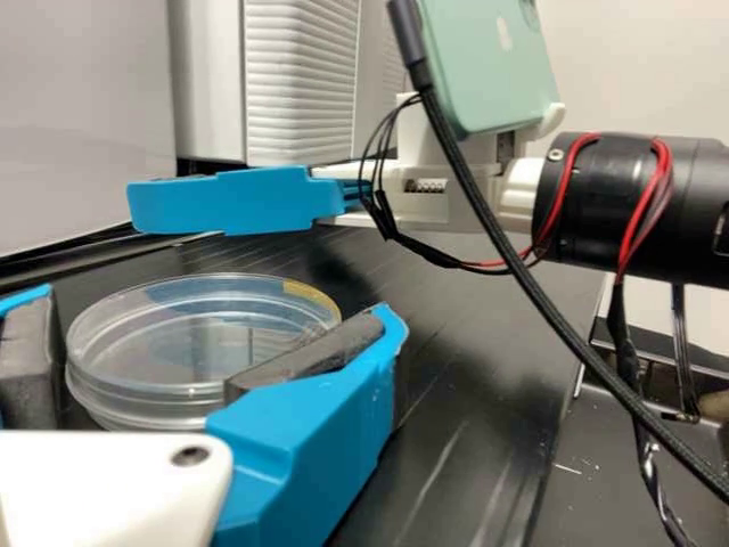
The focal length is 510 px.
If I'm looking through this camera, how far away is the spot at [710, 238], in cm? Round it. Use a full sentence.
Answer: From the lens, the spot at [710, 238] is about 18 cm away.
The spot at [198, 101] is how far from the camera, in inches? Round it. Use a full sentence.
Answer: Looking through the camera, the spot at [198, 101] is about 18 in away.
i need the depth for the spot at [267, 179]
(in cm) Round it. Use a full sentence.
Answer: The distance from the camera to the spot at [267, 179] is 27 cm.
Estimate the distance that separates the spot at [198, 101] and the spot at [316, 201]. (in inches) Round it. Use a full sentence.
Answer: Measured in 3D, the distance from the spot at [198, 101] to the spot at [316, 201] is 10 in.
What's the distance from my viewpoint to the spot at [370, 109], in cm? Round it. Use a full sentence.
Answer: From where the picture was taken, the spot at [370, 109] is about 68 cm away.
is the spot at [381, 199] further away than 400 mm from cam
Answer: no
